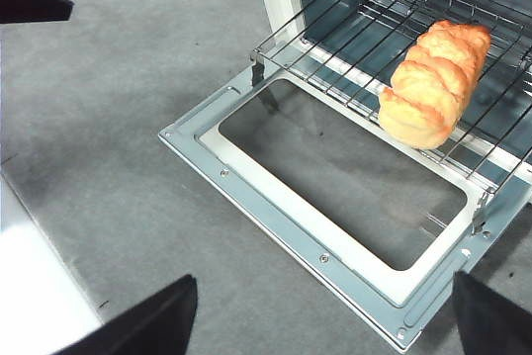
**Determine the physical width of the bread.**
5.4 cm

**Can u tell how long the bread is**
10.2 cm

